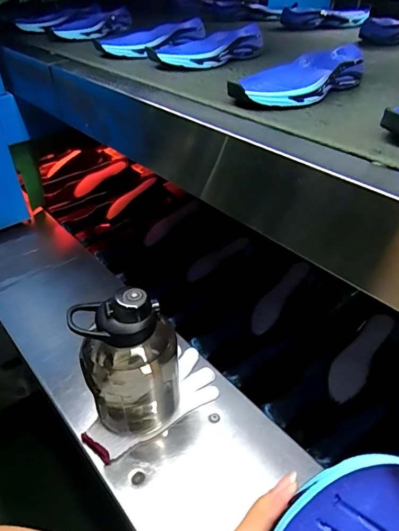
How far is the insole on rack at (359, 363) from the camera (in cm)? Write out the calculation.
Opposite edges: (380, 314), (336, 402)
Real size ≈ 17.3 cm
Apparent size = √((380 - 336)² + (402 - 314)²) = 98 px
Focal length ≈ 400 px
Depth = focal length · real size / apparent size = 400 · 17.3 / 98 = 70.6 cm
